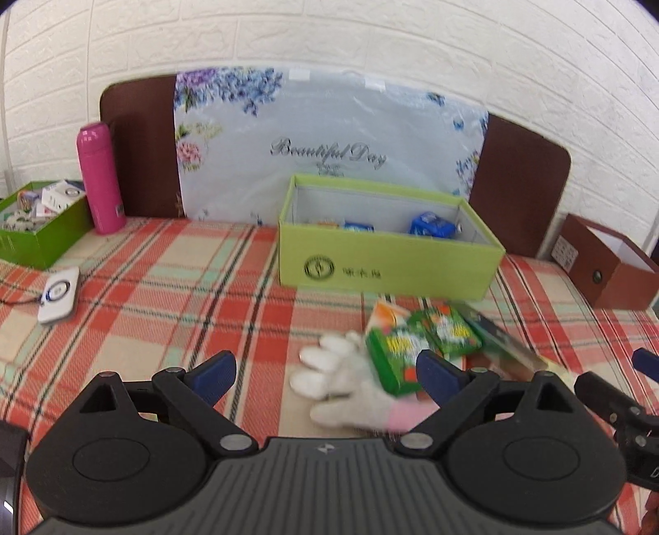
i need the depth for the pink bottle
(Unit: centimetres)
38.3 cm
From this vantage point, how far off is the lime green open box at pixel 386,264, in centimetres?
35.1 cm
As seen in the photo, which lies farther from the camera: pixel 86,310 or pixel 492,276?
Pixel 492,276
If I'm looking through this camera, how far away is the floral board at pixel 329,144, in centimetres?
42.3 cm
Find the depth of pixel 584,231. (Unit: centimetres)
43.1 cm
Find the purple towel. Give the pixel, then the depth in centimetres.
No purple towel in this image
